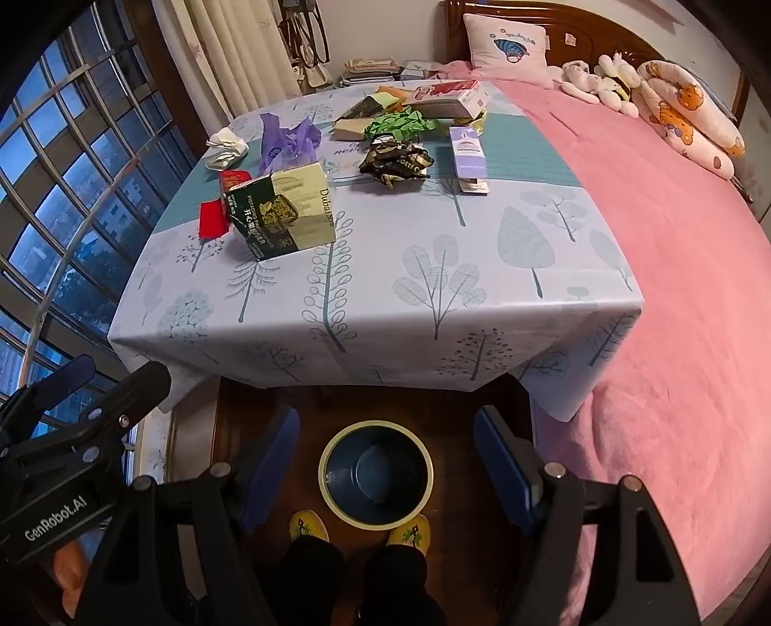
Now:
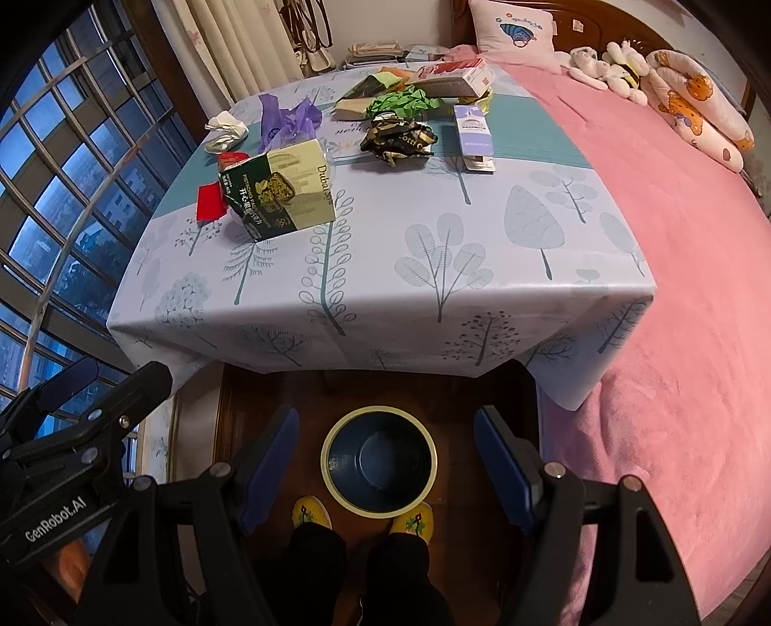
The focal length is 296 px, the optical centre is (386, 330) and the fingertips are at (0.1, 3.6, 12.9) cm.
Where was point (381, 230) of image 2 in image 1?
[380, 251]
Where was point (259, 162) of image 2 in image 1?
[263, 183]
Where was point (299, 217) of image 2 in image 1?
[301, 238]
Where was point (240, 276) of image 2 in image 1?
[244, 294]
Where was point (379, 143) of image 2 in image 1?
[378, 166]
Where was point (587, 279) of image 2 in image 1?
[576, 296]
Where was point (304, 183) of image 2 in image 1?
[307, 206]
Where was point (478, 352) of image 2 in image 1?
[472, 367]
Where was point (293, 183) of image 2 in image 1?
[296, 205]
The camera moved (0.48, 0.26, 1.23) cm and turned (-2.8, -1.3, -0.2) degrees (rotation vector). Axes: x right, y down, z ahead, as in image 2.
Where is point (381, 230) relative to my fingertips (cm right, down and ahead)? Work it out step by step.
Match in image 1: (380, 251)
Lens distortion: small
Without the rotation = (380, 251) rotated by (2.8, 1.3, 0.2) degrees = (387, 235)
Parallax in x = 387 - 381 = 6 px, too small to triangulate
Depth by eye ≈ 24.7 cm
Right of the camera ≈ -0.4 cm
Down from the camera ≈ -8.7 cm
Offset = (right, down, depth) - fingertips = (-0.4, -8.7, 24.7) - (0.1, 3.6, 12.9) = (-0.5, -12.3, 11.8) cm
Between the fingers? no
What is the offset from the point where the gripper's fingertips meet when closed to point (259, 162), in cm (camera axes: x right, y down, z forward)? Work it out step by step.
Match in image 1: (263, 183)
Lens distortion: too large to triangulate
Depth by eye ≈ 19.9 cm
Right of the camera ≈ -10.5 cm
Down from the camera ≈ -14.0 cm
Offset = (right, down, depth) - fingertips = (-10.5, -14.0, 19.9) - (0.1, 3.6, 12.9) = (-10.6, -17.6, 7.0) cm
Between the fingers? no
